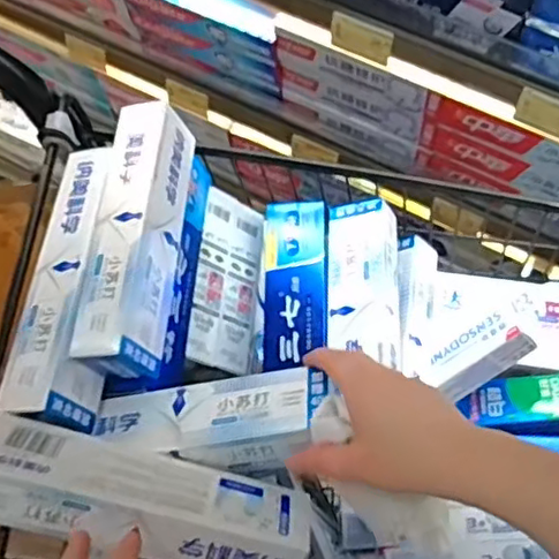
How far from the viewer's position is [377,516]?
1.625ft

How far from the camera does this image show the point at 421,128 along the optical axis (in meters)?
0.803

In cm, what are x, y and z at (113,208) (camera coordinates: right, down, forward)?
(-12.6, -5.5, 56.4)

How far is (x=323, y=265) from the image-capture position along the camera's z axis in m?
0.672

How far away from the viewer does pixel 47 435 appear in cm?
48.8

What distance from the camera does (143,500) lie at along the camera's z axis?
0.461 m

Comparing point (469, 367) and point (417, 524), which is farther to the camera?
point (469, 367)

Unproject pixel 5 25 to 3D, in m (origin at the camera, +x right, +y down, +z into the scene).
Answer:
(-0.411, -0.385, 1.118)

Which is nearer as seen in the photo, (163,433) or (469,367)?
(163,433)

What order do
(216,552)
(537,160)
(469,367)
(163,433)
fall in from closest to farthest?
1. (216,552)
2. (163,433)
3. (469,367)
4. (537,160)

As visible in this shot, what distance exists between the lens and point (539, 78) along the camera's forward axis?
0.643 meters

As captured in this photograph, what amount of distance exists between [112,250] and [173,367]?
0.369 feet

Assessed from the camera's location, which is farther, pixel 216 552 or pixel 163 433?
pixel 163 433

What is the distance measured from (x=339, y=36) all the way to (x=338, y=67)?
6.2cm

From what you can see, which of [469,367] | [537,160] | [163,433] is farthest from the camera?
[537,160]

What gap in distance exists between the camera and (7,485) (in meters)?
0.454

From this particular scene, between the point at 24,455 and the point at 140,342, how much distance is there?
0.104 meters

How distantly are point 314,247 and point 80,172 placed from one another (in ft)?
0.725

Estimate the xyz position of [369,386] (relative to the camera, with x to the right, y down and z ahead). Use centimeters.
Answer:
(6.1, 7.2, 47.0)

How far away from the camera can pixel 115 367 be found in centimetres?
53.1

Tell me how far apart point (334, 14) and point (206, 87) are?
0.989 feet

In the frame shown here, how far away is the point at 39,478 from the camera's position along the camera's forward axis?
45.7cm

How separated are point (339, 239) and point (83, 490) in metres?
0.334
